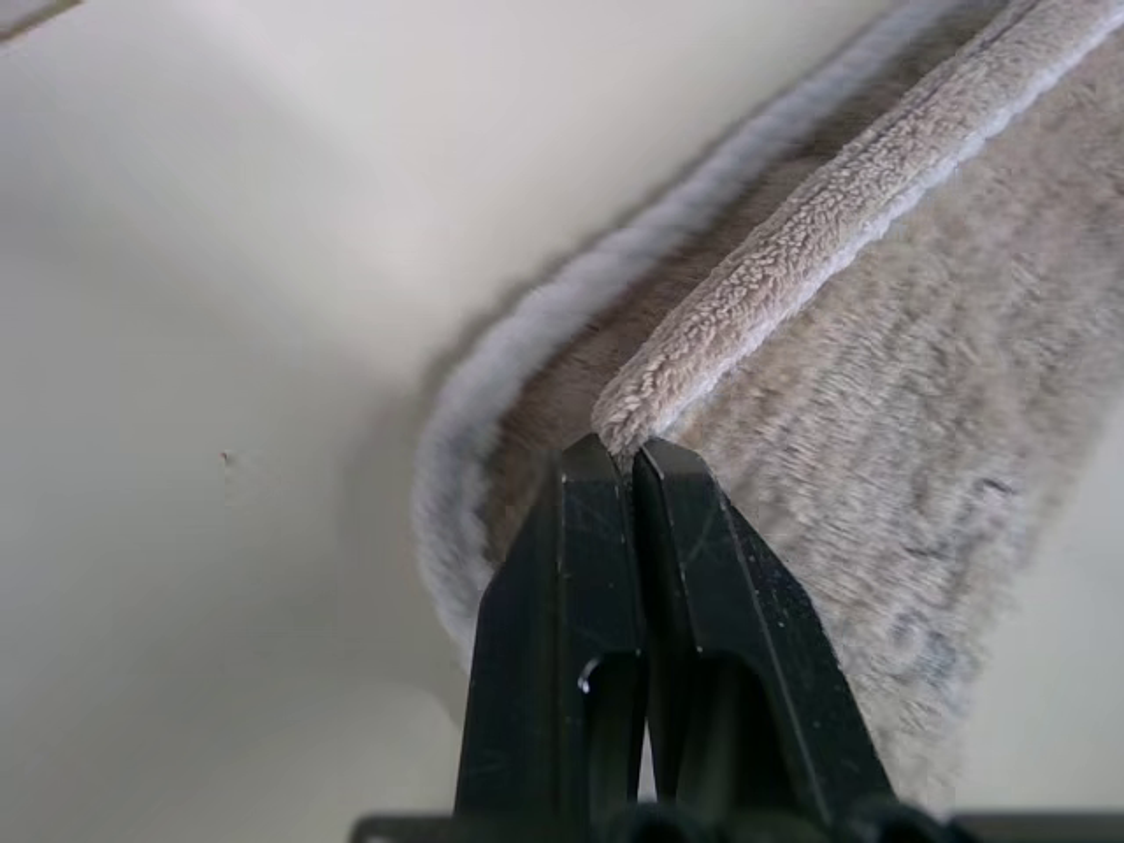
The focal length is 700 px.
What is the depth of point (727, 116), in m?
0.14
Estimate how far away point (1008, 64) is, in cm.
11.4
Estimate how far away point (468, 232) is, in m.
0.12
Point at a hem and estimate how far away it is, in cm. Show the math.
Position in the image: (826, 211)
Edges: (818, 170), (878, 238)
Apparent size = sqrt((878 - 818)^2 + (238 - 170)^2) = 91 px
Real size ≈ 1.4 cm
Depth = focal length * real size / apparent size = 700 * 1.4 / 91 = 10.8 cm
